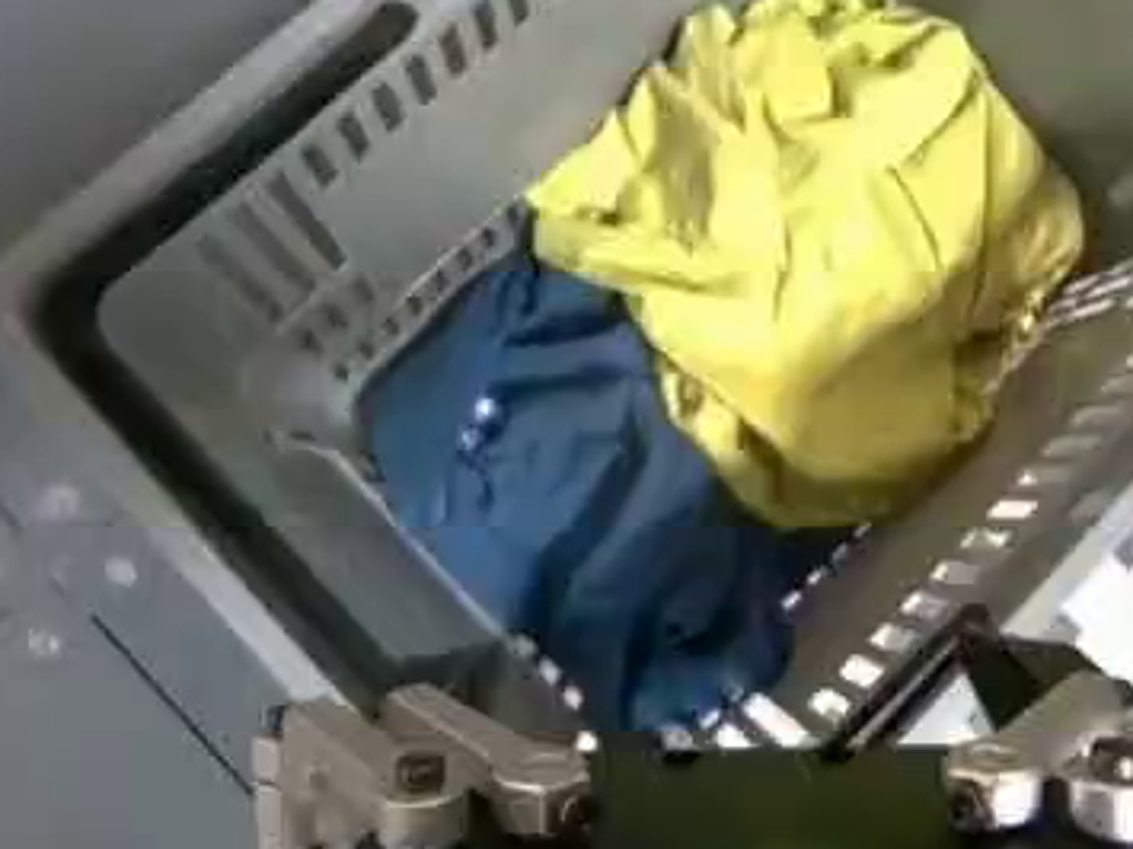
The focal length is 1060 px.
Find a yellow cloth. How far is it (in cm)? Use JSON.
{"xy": [815, 202], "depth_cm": 46.7}
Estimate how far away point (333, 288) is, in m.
0.433
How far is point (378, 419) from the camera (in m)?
0.481
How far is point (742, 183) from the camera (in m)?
0.460
